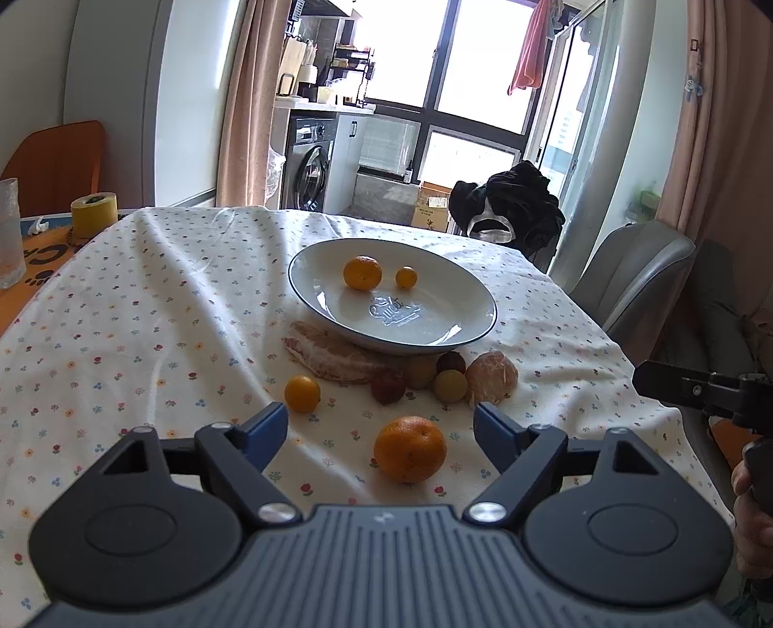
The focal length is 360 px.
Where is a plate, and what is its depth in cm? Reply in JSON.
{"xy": [464, 290], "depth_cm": 39.2}
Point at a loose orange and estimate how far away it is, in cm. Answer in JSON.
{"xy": [409, 449], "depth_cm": 19.5}
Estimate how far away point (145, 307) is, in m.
0.293
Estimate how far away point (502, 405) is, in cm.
28.7
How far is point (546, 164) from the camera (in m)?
1.919
